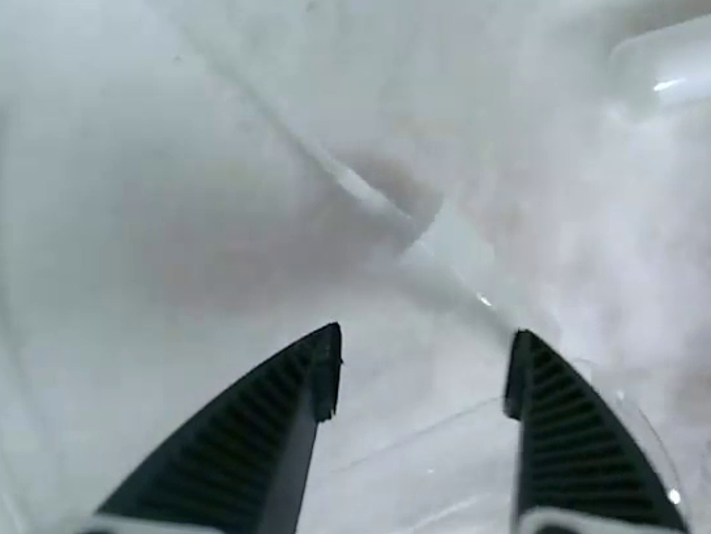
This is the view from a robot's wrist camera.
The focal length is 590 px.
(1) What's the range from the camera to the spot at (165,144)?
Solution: 160 mm.
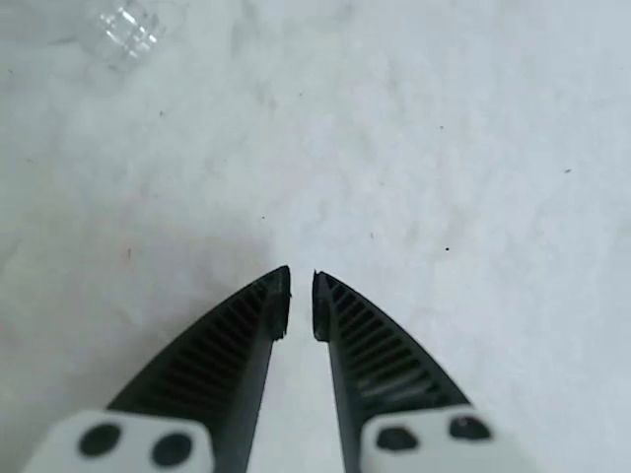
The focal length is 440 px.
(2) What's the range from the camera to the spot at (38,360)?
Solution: 150 mm.
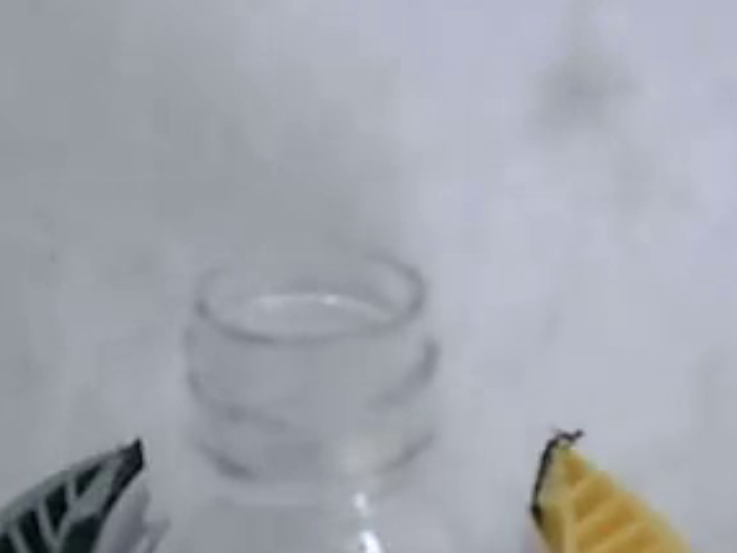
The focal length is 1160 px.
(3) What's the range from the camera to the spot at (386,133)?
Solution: 149 mm.
